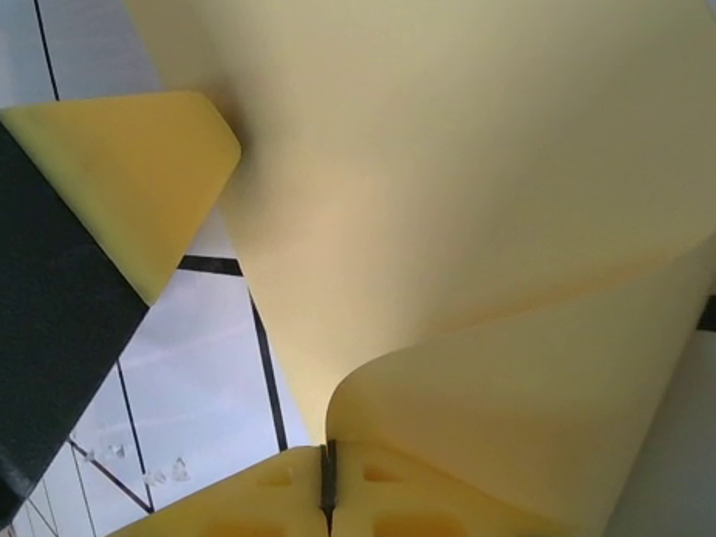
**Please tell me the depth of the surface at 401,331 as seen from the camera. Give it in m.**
around 0.101 m

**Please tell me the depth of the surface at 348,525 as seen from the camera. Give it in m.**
around 0.068 m

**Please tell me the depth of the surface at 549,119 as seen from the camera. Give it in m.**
around 0.073 m

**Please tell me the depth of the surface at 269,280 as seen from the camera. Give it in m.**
around 0.125 m

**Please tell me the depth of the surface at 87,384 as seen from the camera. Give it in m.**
around 0.089 m

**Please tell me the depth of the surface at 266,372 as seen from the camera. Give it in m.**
around 0.136 m

